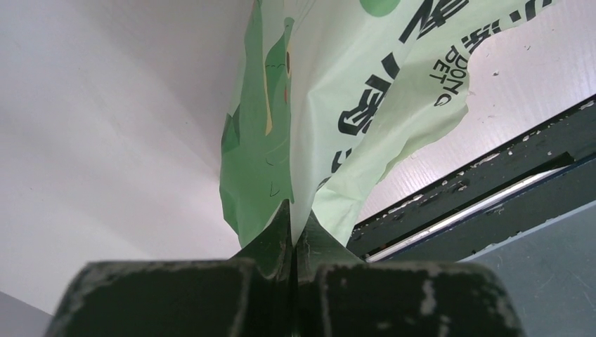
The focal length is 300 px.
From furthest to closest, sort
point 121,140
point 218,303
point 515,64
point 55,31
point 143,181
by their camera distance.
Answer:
1. point 143,181
2. point 121,140
3. point 515,64
4. point 55,31
5. point 218,303

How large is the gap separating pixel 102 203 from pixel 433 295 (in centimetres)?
35.1

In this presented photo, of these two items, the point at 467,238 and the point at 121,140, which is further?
the point at 467,238

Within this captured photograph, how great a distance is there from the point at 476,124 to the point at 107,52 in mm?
314

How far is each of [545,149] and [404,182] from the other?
0.440 feet

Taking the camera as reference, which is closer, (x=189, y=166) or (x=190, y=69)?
(x=190, y=69)

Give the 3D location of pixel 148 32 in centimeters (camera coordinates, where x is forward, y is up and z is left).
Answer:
(22.4, 10.3, 11.3)

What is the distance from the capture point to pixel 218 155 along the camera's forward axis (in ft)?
0.924

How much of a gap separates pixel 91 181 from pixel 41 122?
0.065 metres

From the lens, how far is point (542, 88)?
0.255 m

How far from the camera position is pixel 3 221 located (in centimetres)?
31.5

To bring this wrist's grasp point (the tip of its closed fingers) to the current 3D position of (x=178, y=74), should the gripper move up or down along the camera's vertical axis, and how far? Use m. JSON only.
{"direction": "up", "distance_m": 0.094}

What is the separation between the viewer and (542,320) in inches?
17.02

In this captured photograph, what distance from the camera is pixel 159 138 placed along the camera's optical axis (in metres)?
0.270

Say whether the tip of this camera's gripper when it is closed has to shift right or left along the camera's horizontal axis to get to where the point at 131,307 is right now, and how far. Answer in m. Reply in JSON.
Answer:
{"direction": "left", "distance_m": 0.016}

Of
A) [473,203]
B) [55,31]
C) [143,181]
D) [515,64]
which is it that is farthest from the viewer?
[473,203]

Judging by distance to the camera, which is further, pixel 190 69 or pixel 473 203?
pixel 473 203

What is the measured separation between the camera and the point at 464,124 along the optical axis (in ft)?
0.886

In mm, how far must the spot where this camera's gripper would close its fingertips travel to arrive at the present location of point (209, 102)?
148

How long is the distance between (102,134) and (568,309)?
0.617m

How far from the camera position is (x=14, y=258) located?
34.3cm

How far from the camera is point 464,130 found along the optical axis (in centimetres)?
27.4

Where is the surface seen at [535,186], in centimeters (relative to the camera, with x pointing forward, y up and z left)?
(30.4, -1.7, -23.9)

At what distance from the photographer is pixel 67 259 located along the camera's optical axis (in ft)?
1.141

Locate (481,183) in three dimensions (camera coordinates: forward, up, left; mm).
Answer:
(305, -14, -184)

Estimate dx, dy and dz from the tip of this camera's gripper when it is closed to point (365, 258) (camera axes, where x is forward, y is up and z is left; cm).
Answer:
(20.7, -8.7, -7.9)

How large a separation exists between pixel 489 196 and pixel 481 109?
10.3 cm
